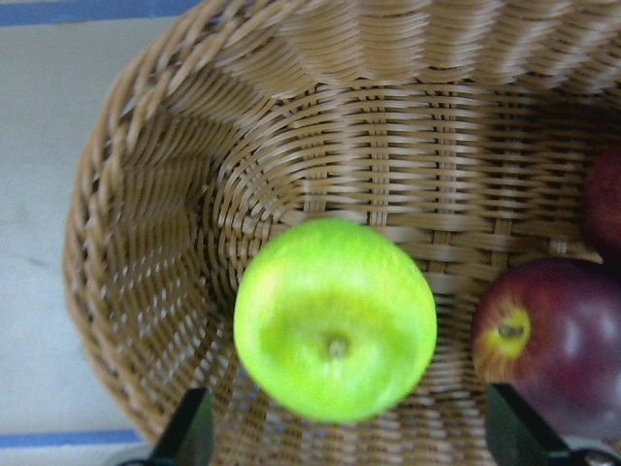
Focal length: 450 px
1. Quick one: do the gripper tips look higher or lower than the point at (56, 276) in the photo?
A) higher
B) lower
B
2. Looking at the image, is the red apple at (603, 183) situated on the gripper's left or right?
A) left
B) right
B
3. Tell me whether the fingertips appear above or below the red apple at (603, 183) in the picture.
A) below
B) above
A
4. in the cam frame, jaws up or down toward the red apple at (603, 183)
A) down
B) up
B
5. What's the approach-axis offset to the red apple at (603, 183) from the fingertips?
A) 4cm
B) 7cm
A
